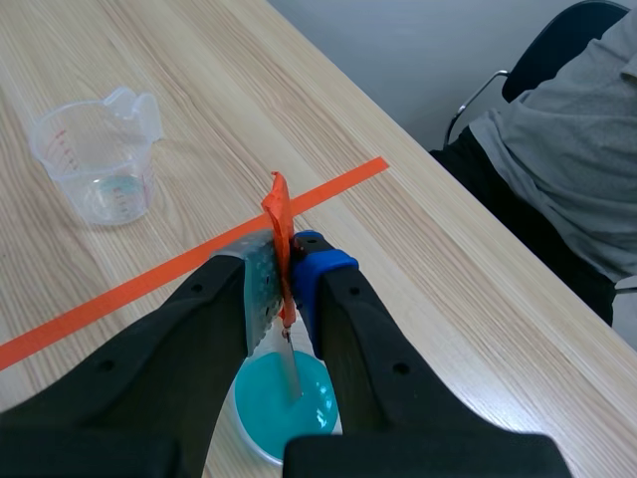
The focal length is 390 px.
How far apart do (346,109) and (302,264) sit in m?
0.45

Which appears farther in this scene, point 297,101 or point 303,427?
point 297,101

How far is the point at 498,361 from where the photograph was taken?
1.224ft

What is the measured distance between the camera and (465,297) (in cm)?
40.4

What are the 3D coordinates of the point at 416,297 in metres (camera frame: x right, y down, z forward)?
(0.093, 0.061, 0.394)

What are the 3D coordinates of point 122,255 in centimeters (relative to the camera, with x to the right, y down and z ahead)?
(-19.0, 1.7, 36.5)

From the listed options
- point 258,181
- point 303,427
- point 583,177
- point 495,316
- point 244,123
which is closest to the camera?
point 303,427

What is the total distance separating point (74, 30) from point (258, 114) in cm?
28.0

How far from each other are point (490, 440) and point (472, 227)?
437 millimetres

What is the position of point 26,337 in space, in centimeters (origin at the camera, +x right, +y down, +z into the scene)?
(-24.4, 8.2, 31.4)

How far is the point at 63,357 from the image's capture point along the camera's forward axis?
0.31m

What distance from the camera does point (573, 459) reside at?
13.29 inches

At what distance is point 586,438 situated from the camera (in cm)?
34.9

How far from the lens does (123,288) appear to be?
348 mm

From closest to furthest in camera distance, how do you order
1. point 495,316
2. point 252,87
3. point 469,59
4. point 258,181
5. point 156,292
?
1. point 156,292
2. point 495,316
3. point 258,181
4. point 252,87
5. point 469,59

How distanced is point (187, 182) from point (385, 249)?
0.23m

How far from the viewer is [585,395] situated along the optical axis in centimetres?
37.0

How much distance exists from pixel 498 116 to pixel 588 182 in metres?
0.21

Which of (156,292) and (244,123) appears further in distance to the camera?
(244,123)

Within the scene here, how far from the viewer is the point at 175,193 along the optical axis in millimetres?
410

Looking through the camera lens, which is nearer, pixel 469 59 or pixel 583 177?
pixel 583 177

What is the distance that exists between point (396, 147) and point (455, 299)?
0.21 m

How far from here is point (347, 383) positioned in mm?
81
